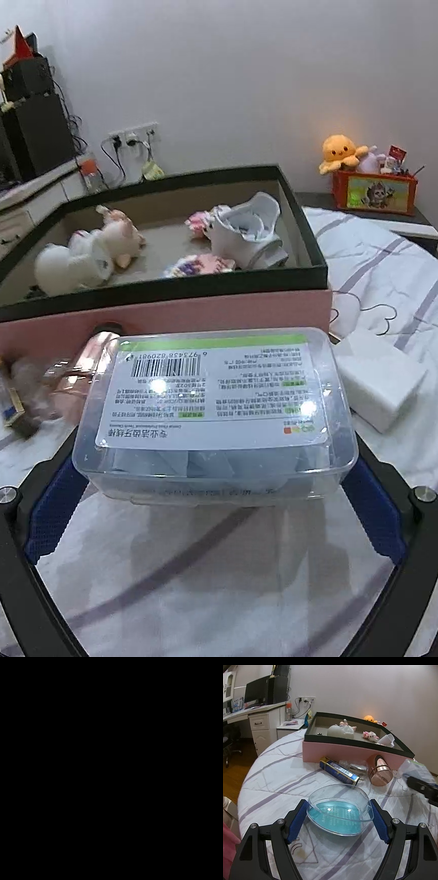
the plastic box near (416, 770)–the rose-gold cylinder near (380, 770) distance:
6.8 cm
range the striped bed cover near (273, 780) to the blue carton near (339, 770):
11.5 cm
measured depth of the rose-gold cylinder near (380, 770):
16.6 cm
